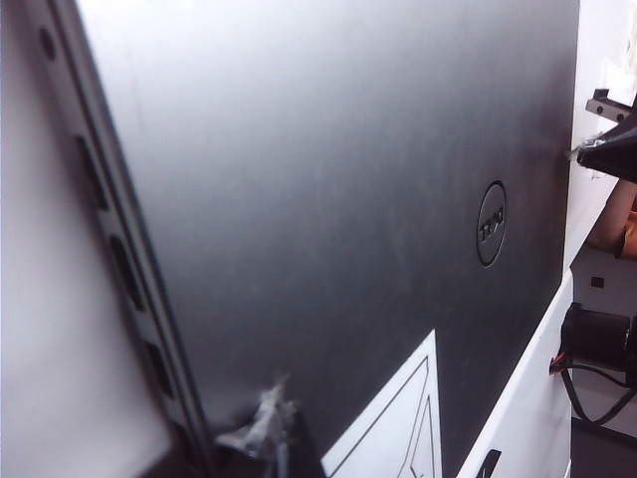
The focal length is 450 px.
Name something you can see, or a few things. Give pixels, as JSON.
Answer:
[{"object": "lid", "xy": [329, 198]}]

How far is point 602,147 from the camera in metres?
0.289

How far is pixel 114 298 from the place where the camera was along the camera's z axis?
87 mm

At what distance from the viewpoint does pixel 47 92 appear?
0.073 meters

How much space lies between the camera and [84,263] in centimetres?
8.2

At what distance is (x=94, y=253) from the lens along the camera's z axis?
3.25 inches
